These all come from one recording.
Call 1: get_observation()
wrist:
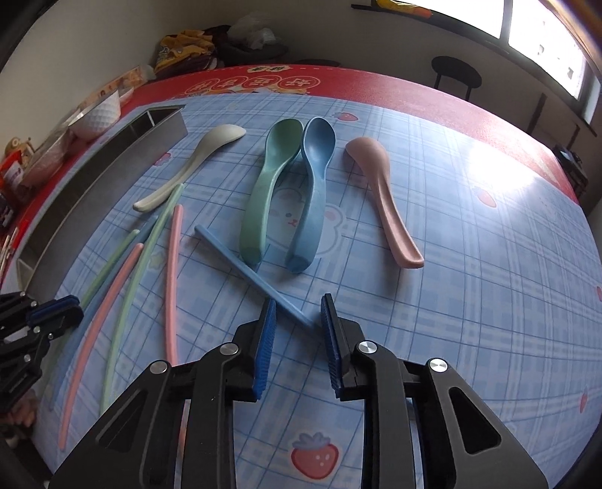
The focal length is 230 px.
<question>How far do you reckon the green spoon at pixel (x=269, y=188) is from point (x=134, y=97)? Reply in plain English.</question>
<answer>Around 26.7 in, point to point.</answer>
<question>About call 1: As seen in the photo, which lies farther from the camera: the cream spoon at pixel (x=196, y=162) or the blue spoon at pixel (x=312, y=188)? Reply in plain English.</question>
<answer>The cream spoon, it's more distant.</answer>
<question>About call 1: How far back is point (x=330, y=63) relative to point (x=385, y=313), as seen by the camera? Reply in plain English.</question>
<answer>27.6 in.</answer>
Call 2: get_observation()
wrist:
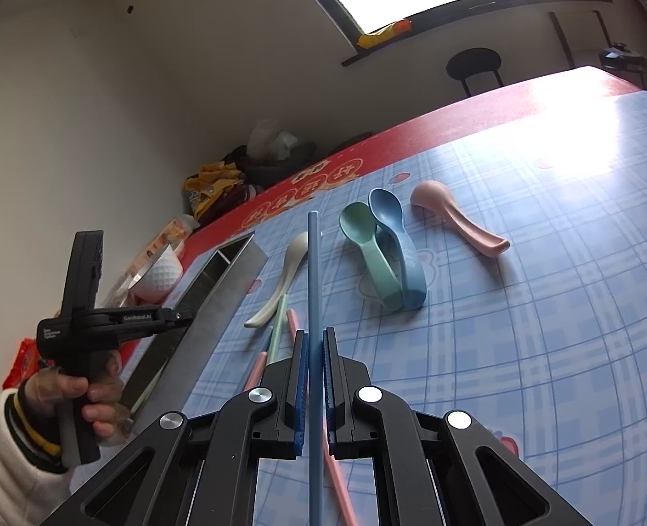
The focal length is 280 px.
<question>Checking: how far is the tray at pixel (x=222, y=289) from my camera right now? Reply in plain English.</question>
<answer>Around 11.9 in.</answer>
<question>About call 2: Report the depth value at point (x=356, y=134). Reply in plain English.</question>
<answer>I'd estimate 47.5 in.</answer>
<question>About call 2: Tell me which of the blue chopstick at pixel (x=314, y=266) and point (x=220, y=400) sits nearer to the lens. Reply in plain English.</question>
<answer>Going with the blue chopstick at pixel (x=314, y=266).</answer>
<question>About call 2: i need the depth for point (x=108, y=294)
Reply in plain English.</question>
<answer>Roughly 29.1 in.</answer>
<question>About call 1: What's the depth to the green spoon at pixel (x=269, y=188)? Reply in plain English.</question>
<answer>The camera is 6.0 in from the green spoon at pixel (x=269, y=188).</answer>
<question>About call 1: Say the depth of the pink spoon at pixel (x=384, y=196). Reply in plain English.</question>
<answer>The camera is 6.4 in from the pink spoon at pixel (x=384, y=196).</answer>
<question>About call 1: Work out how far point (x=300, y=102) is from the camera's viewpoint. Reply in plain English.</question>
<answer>10.6 in or so.</answer>
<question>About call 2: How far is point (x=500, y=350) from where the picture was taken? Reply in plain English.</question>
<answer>The camera is 4.8 in from point (x=500, y=350).</answer>
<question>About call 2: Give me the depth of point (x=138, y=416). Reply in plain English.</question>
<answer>7.3 in, roughly.</answer>
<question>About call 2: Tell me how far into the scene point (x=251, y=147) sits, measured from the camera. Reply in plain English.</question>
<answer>45.5 in, roughly.</answer>
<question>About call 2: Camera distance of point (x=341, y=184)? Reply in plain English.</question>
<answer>Estimated at 16.9 in.</answer>
